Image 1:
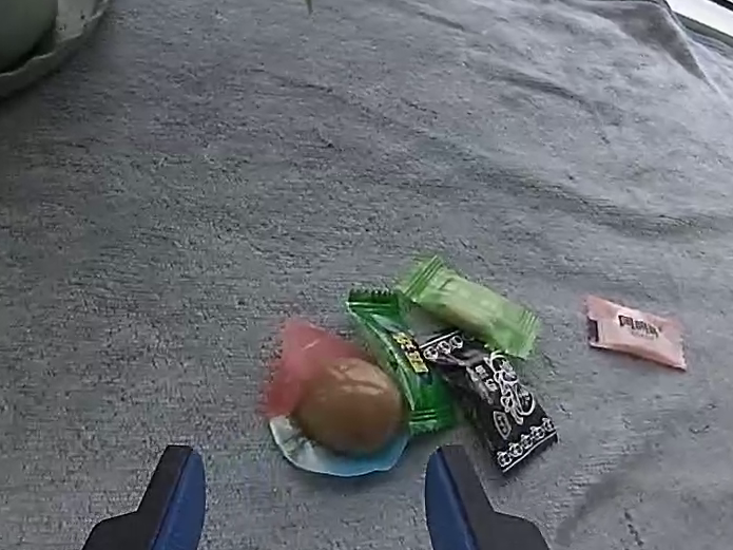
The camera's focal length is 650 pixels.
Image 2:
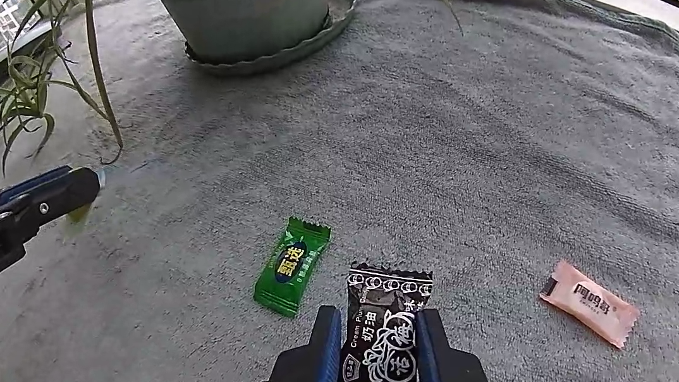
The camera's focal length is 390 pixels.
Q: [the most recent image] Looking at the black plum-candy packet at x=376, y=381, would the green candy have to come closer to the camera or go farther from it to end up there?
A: Closer
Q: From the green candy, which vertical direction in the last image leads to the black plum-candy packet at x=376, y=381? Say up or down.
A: Down
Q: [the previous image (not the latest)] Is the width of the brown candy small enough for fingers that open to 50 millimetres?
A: Yes
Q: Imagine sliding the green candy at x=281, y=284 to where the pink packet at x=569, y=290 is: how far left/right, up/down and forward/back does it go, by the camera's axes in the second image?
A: Right: 135 millimetres, then down: 2 millimetres, then back: 18 millimetres
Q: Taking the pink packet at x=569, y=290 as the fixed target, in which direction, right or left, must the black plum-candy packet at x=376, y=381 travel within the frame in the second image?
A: Right
